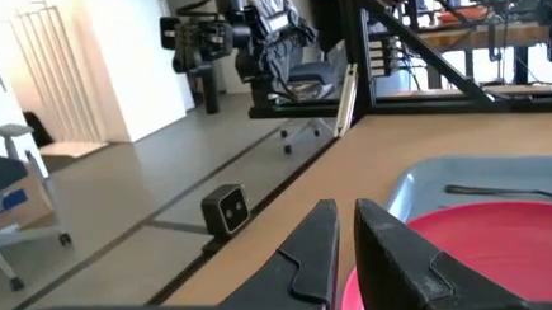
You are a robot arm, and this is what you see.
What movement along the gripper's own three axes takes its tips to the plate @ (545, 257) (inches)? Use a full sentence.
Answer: Measured from the fingertips in the gripper frame, the plate @ (545, 257) lies 7.2 inches to the right, 5.7 inches down and 7.7 inches forward.
